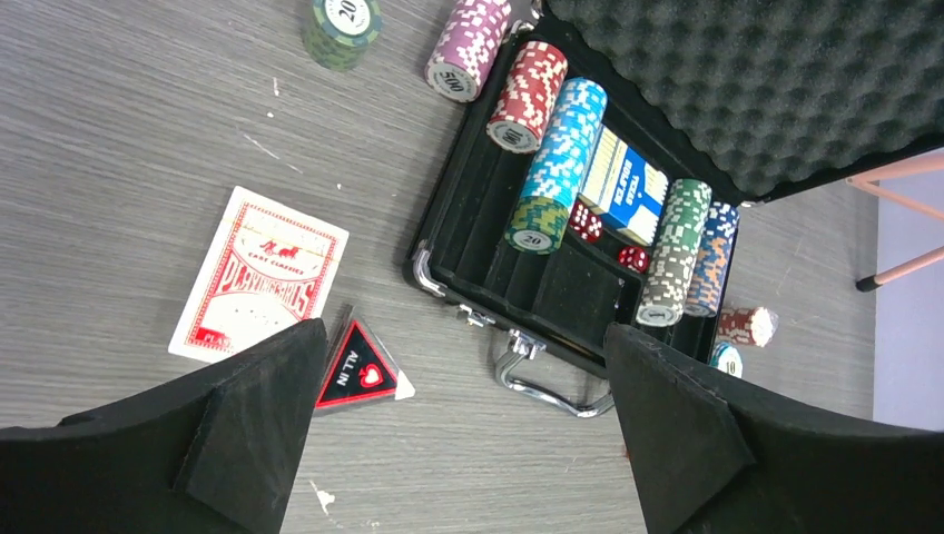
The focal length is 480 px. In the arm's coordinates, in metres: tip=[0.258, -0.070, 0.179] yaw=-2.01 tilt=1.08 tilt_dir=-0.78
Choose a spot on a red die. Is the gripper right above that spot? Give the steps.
Red die: at (584, 221)
Where the gripper would land: (320, 324)
Error right in the picture ≈ 0.189 m
Error up in the picture ≈ 0.078 m
Picture right, in the arm's axes = (cos(yaw), sin(yaw)) = (cos(-2.01), sin(-2.01)) = (-0.425, -0.905)
Picture up, in the arm's axes = (-sin(yaw), cos(yaw)) = (0.905, -0.425)
Move = error right × picture right + error up × picture up = 0.189 × (-0.425, -0.905) + 0.078 × (0.905, -0.425) = (-0.010, -0.204) m
Goal = tip + move = (0.258, -0.070) + (-0.010, -0.204) = (0.248, -0.274) m
Distance to move = √((-0.010)² + (-0.204)²) = 0.204 m
Lined up (within 0.02 m)? 0.204 ≥ 0.02, so no
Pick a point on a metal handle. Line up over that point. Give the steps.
Metal handle: at (525, 345)
Where the gripper would land: (320, 324)
Error right in the picture ≈ 0.132 m
Error up in the picture ≈ -0.014 m
Picture right, in the arm's axes = (cos(yaw), sin(yaw)) = (cos(-2.01), sin(-2.01)) = (-0.425, -0.905)
Picture up, in the arm's axes = (-sin(yaw), cos(yaw)) = (0.905, -0.425)
Move = error right × picture right + error up × picture up = 0.132 × (-0.425, -0.905) + (-0.014) × (0.905, -0.425) = (-0.069, -0.114) m
Goal = tip + move = (0.258, -0.070) + (-0.069, -0.114) = (0.189, -0.184) m
Distance to move = √((-0.069)² + (-0.114)²) = 0.133 m
Lined up before the move (within 0.02 m)? 0.133 ≥ 0.02, so no
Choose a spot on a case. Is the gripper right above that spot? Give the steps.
Case: at (741, 127)
Where the gripper would land: (320, 324)
Error right in the picture ≈ 0.318 m
Error up in the picture ≈ 0.164 m
Picture right, in the arm's axes = (cos(yaw), sin(yaw)) = (cos(-2.01), sin(-2.01)) = (-0.425, -0.905)
Picture up, in the arm's axes = (-sin(yaw), cos(yaw)) = (0.905, -0.425)
Move = error right × picture right + error up × picture up = 0.318 × (-0.425, -0.905) + 0.164 × (0.905, -0.425) = (0.013, -0.357) m
Goal = tip + move = (0.258, -0.070) + (0.013, -0.357) = (0.271, -0.427) m
Distance to move = √(0.013² + (-0.357)²) = 0.357 m
Lined up (within 0.02 m)? 0.357 ≥ 0.02, so no
